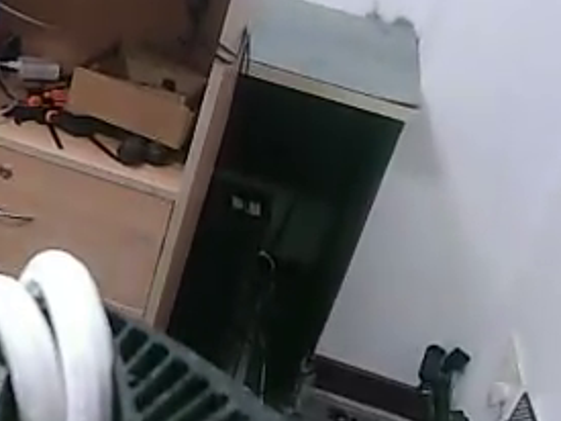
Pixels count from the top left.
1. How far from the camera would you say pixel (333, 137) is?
~1.56 m
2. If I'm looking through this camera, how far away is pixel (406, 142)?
~1.76 m
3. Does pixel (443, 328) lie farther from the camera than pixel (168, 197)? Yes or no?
Yes
